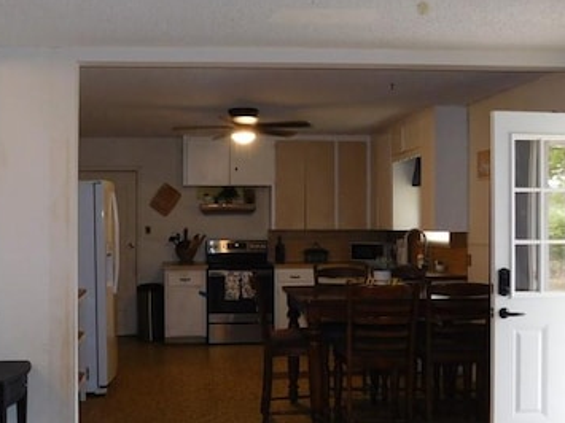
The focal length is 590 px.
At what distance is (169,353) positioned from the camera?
6032 millimetres

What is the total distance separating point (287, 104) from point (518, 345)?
110 inches

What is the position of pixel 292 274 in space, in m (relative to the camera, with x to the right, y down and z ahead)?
(0.09, 0.70, 6.58)

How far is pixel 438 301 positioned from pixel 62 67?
2618 millimetres

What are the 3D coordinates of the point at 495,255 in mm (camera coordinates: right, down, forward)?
(1186, 248, 3422)

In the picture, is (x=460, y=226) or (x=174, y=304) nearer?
(x=460, y=226)

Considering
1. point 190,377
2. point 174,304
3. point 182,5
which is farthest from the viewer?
point 174,304

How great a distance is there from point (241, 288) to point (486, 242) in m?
2.69

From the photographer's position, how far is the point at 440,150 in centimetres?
530

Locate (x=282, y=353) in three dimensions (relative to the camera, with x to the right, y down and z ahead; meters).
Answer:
(-0.01, 0.96, 3.96)

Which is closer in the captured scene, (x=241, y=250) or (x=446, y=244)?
(x=446, y=244)

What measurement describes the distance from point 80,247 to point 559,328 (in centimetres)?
337

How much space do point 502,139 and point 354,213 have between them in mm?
3570

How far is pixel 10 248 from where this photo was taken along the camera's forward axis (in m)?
3.20

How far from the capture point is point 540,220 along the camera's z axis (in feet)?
11.5

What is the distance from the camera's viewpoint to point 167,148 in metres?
6.97

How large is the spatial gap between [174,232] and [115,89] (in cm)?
279

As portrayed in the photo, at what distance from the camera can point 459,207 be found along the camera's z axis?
531cm

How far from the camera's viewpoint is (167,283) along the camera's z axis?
21.2 ft

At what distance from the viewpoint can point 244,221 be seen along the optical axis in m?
7.13

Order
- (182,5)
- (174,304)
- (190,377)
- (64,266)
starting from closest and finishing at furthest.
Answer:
(182,5) < (64,266) < (190,377) < (174,304)

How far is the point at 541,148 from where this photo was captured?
11.5 ft

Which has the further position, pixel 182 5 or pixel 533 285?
pixel 533 285
